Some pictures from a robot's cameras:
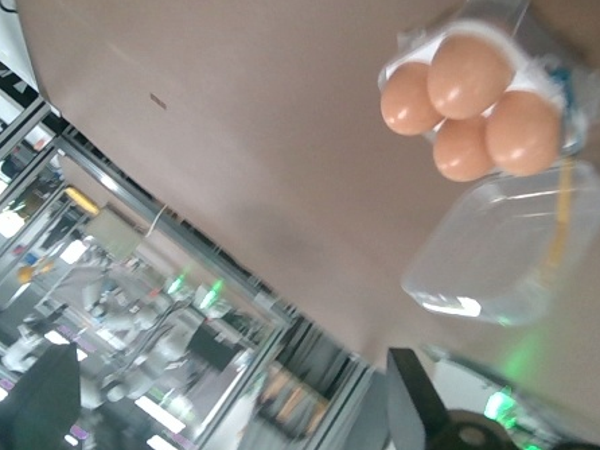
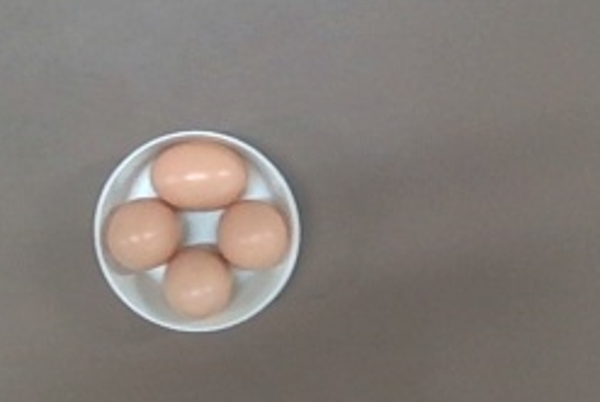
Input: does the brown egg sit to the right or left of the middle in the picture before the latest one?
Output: right
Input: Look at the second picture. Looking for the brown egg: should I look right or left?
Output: left
